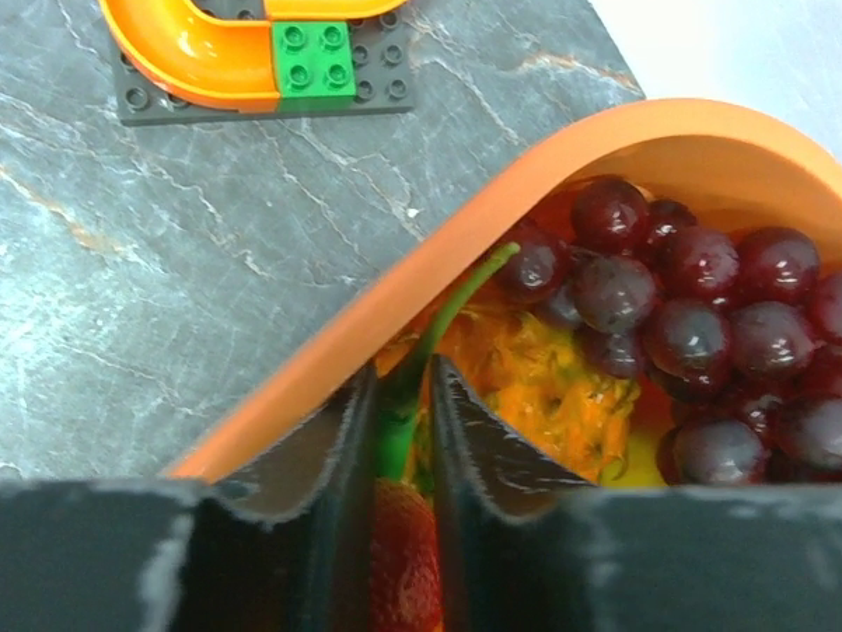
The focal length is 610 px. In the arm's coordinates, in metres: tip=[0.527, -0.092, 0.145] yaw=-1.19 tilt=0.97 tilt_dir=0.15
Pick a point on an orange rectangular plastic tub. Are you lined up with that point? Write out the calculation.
Orange rectangular plastic tub: pixel (716, 156)
Spot straight below the gripper: (402, 372)
Offset right in the picture: about 0.070 m
Offset up in the picture: about 0.052 m
Picture right, in the arm's axes = (cos(yaw), sin(yaw)) = (cos(-1.19), sin(-1.19)) = (0.372, -0.928)
Picture up, in the arm's axes = (-sin(yaw), cos(yaw)) = (0.928, 0.372)
Move = offset right * picture right + offset up * picture up = 0.070 * (0.372, -0.928) + 0.052 * (0.928, 0.372) = (0.074, -0.046) m
Goal = tip + move = (0.527, -0.092) + (0.074, -0.046) = (0.601, -0.138) m
Length of the move = sqrt(0.074^2 + (-0.046)^2) = 0.087 m
Lined up (within 0.02 m)? 0.087 >= 0.02, so no
